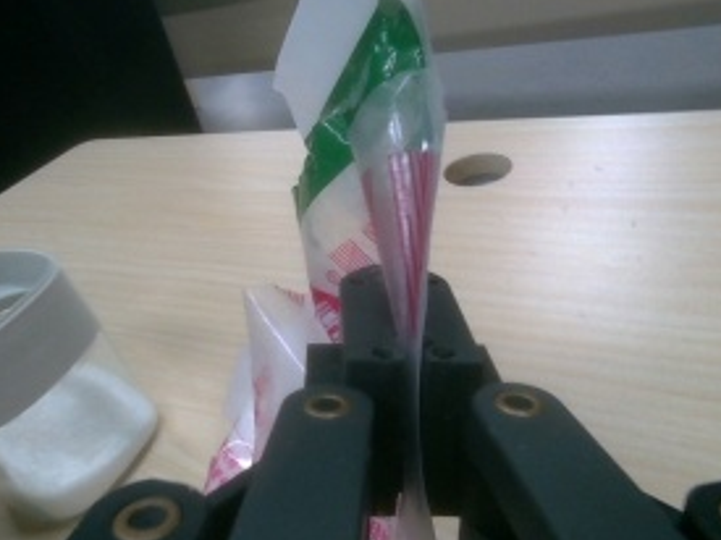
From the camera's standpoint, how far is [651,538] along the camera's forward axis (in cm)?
5.1

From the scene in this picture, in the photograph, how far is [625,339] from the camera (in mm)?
272

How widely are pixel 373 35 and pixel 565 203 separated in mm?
290

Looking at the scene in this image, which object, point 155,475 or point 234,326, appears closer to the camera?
point 155,475

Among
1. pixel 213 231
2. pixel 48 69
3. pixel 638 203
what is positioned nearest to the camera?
pixel 638 203

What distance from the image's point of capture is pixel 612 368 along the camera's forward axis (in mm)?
260

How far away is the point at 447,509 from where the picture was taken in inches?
3.11

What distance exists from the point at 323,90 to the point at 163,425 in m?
0.22

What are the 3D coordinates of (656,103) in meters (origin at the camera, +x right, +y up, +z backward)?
(0.955, 0.539, -1.881)

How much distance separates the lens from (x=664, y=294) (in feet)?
0.94

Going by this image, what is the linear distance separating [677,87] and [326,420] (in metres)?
2.23

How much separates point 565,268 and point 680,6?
1393 millimetres

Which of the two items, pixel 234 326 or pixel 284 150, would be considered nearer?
pixel 234 326

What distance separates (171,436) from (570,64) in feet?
7.85

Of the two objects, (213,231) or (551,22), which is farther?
(551,22)

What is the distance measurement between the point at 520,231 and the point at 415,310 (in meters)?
0.28

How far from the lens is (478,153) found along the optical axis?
1.479 feet

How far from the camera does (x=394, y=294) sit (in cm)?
9.3

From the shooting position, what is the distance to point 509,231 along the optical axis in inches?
14.18

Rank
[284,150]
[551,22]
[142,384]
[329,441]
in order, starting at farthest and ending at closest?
[551,22], [284,150], [142,384], [329,441]

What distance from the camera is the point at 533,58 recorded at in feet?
8.02

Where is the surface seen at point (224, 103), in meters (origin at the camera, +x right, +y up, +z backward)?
(-0.674, 0.820, -2.777)

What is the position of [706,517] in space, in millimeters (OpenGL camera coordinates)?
(32, -23, -55)
